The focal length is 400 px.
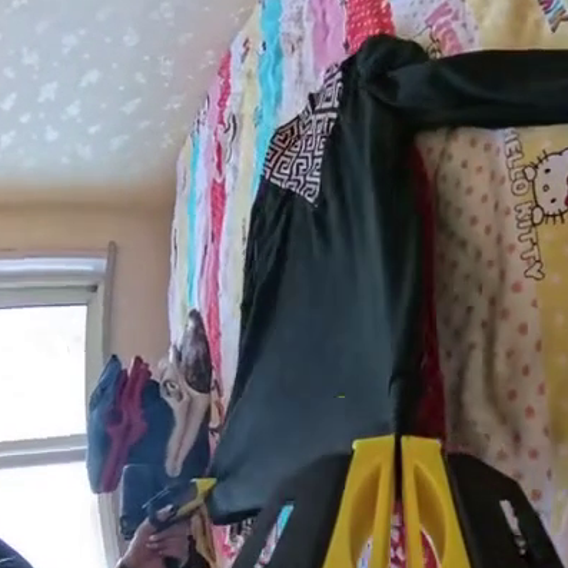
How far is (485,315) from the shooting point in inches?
10.41

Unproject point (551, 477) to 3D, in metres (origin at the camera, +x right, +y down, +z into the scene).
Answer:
(0.163, 0.107, 0.187)

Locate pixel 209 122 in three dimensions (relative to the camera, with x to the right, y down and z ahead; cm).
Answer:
(-24.7, -52.1, 130.9)

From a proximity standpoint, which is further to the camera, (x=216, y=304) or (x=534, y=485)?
(x=216, y=304)

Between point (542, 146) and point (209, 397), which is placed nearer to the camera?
point (542, 146)

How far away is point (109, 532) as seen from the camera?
1.443 m

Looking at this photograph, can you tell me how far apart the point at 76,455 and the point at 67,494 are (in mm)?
175

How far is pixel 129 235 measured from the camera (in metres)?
1.953

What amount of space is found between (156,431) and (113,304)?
1033 millimetres

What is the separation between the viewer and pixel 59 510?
150.6 cm

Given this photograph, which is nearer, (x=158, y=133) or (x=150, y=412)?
(x=150, y=412)

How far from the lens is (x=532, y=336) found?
8.89 inches

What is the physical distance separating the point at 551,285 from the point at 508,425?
9.8 cm

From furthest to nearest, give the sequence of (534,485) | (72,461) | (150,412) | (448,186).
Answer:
(72,461) > (150,412) > (448,186) > (534,485)

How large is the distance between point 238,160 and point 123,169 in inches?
41.69

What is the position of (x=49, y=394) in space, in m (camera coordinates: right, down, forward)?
(-1.122, 0.402, 1.753)

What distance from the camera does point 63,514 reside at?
4.923 ft

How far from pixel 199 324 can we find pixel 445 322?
2.702 feet

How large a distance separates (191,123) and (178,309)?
0.743 m

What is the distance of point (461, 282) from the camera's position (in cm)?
29.3

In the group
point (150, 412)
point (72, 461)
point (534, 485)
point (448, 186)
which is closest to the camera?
point (534, 485)

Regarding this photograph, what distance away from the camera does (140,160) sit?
5.757 ft

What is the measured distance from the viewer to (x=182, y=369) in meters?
1.002
